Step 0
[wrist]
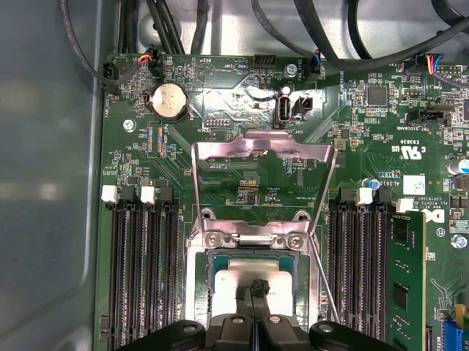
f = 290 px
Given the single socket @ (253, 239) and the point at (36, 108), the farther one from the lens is the single socket @ (253, 239).
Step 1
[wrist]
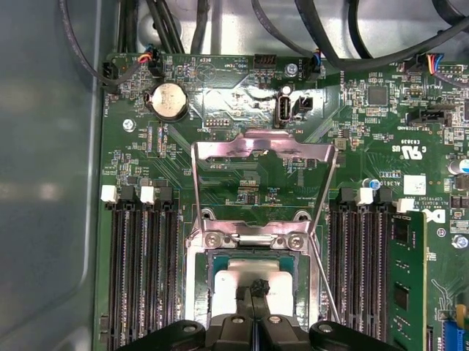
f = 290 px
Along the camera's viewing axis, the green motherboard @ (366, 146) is 17.2 centimetres out.
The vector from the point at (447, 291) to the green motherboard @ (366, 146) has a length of 9.8 centimetres.
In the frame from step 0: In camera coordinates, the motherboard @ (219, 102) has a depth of 17.4 centimetres.
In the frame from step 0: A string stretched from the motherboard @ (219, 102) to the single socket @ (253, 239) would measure 8.4 centimetres.
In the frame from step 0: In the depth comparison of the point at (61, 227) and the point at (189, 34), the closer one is the point at (61, 227).
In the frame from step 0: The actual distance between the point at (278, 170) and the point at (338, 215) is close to 4.4 centimetres.
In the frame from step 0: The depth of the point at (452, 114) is 17.4 centimetres.
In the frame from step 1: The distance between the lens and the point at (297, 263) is 16.4 centimetres.
